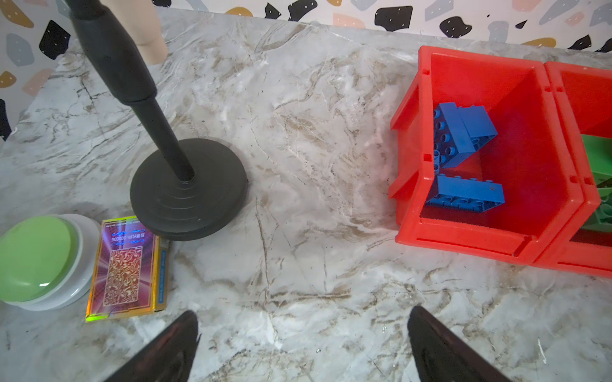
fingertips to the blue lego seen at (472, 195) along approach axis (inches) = 5.0
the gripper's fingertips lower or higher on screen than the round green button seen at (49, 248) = lower
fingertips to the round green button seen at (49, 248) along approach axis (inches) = 3.8
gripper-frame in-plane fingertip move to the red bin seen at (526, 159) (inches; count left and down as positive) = [-8.4, -1.2]
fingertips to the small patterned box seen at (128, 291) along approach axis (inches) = 3.2
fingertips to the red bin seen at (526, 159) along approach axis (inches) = 5.2
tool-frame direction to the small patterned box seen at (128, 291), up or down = down
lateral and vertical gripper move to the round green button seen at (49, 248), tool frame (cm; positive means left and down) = [22.5, 3.3]
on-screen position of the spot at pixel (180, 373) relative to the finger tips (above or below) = below
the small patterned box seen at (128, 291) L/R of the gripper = left
